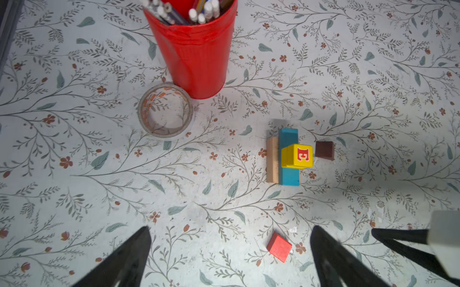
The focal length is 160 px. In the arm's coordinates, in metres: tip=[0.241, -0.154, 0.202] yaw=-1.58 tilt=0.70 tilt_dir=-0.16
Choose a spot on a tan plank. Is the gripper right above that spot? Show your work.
Tan plank: pixel (272, 159)
Where the gripper would land: (214, 200)
Error right in the image ~ 0.097 m
Error up in the image ~ 0.065 m
Image right, in the arm's axes = (cos(yaw), sin(yaw)) = (cos(-1.58), sin(-1.58)) = (-0.009, -1.000)
Image up, in the arm's axes = (-sin(yaw), cos(yaw)) = (1.000, -0.009)
Move = error right * image right + error up * image up = 0.097 * (-0.009, -1.000) + 0.065 * (1.000, -0.009) = (0.064, -0.098) m
Goal = tip + move = (0.241, -0.154) + (0.064, -0.098) = (0.305, -0.252) m
Distance to move = sqrt(0.064**2 + (-0.098)**2) = 0.117 m
Lined up (within 0.02 m)? 0.117 >= 0.02, so no
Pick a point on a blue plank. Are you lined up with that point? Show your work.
Blue plank: pixel (289, 135)
Where the gripper would land: (214, 200)
Error right in the image ~ 0.122 m
Error up in the image ~ 0.101 m
Image right, in the arm's axes = (cos(yaw), sin(yaw)) = (cos(-1.58), sin(-1.58)) = (-0.009, -1.000)
Image up, in the arm's axes = (-sin(yaw), cos(yaw)) = (1.000, -0.009)
Move = error right * image right + error up * image up = 0.122 * (-0.009, -1.000) + 0.101 * (1.000, -0.009) = (0.100, -0.123) m
Goal = tip + move = (0.241, -0.154) + (0.100, -0.123) = (0.341, -0.277) m
Distance to move = sqrt(0.100**2 + (-0.123)**2) = 0.159 m
Lined up (within 0.02 m)? 0.159 >= 0.02, so no
